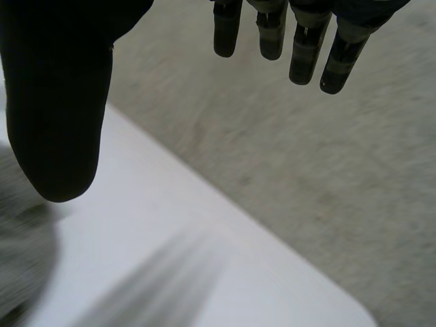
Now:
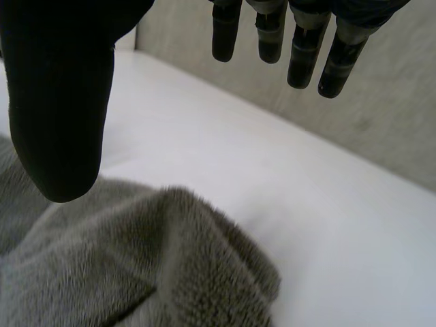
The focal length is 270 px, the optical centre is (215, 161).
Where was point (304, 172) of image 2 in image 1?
[187, 217]
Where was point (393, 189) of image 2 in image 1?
[257, 239]
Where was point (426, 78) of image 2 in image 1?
[291, 154]
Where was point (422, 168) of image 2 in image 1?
[281, 223]
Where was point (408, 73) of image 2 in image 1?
[281, 147]
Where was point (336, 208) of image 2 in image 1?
[206, 254]
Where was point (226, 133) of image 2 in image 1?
[122, 168]
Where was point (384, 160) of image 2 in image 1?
[256, 212]
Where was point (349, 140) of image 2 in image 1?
[233, 191]
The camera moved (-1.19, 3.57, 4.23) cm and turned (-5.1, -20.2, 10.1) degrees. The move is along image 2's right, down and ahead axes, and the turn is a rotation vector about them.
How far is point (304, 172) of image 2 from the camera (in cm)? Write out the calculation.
Same point in image 1: (187, 217)
Lens distortion: small
Without the rotation = (187, 217) rotated by (5.1, 20.2, -10.1) degrees = (291, 189)
Shift in y = 189 - 172 = 17 px
Pixels from centre = 189 - 161 = 28 px
Depth = (focal length × move down - pixels from centre × move ahead) / shift = (270 × 3.57 - 28 × 4.23) / 17 = (963.9 - 118.44) / 17 = 845.46 / 17 = 49.7 cm
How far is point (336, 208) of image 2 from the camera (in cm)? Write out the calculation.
Same point in image 1: (206, 254)
Lens distortion: small
Without the rotation = (206, 254) rotated by (5.1, 20.2, -10.1) degrees = (318, 224)
Shift in x = 318 - 336 = -18 px
Pixels from centre = 318 - 215 = 103 px
Depth = (focal length × move right - pixels from centre × move ahead) / shift = (270 × (-1.19) - 103 × 4.23) / (-18) = (-321.3 - 435.69) / (-18) = -756.99 / (-18) = 42.1 cm
